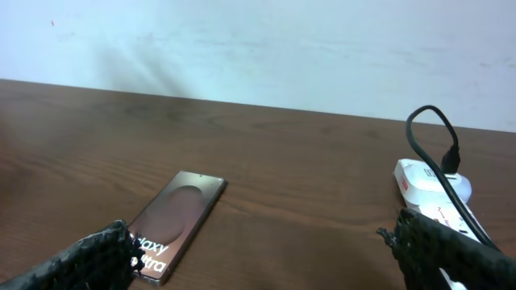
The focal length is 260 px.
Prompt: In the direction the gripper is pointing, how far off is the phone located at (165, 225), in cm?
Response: Around 16.3 centimeters

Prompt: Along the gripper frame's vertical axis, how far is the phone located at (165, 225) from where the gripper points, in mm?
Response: Down 141 millimeters

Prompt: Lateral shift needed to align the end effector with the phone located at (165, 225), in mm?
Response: Left 105 millimeters

